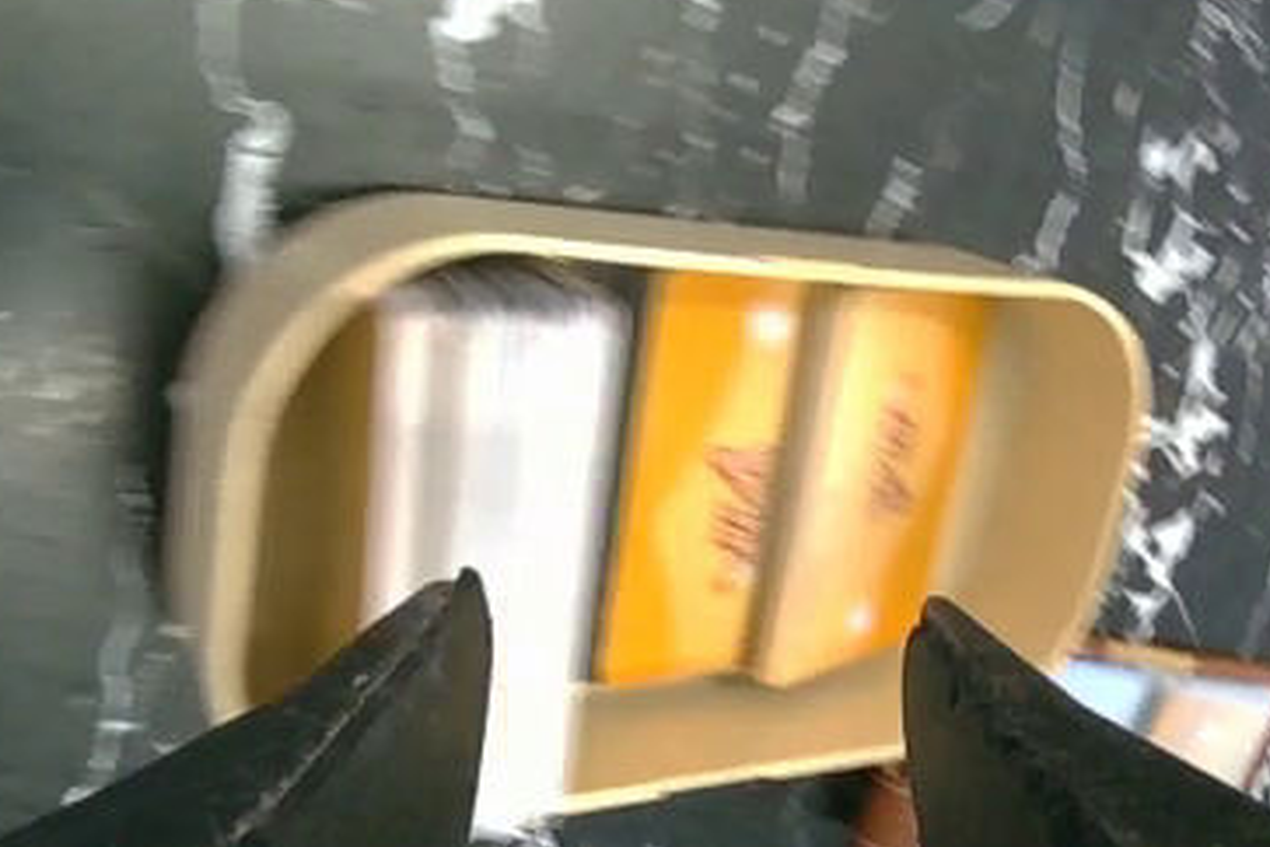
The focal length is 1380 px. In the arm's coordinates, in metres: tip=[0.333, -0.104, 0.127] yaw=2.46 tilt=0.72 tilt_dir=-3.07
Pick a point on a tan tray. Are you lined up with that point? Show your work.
Tan tray: pixel (267, 432)
Where the gripper would land, going straight down: (489, 444)
Error right in the image: about -0.027 m
Error up in the image: about 0.003 m
Image right, in the arm's axes = (cos(yaw), sin(yaw)) = (cos(2.46), sin(2.46)) = (-0.777, 0.630)
Image up, in the arm's axes = (-sin(yaw), cos(yaw)) = (-0.630, -0.777)
Move = error right * image right + error up * image up = -0.027 * (-0.777, 0.630) + 0.003 * (-0.630, -0.777) = (0.019, -0.019) m
Goal = tip + move = (0.333, -0.104) + (0.019, -0.019) = (0.352, -0.123) m
Distance to move = sqrt(0.019^2 + (-0.019)^2) = 0.027 m
Lined up (within 0.02 m)? 0.027 >= 0.02, so no
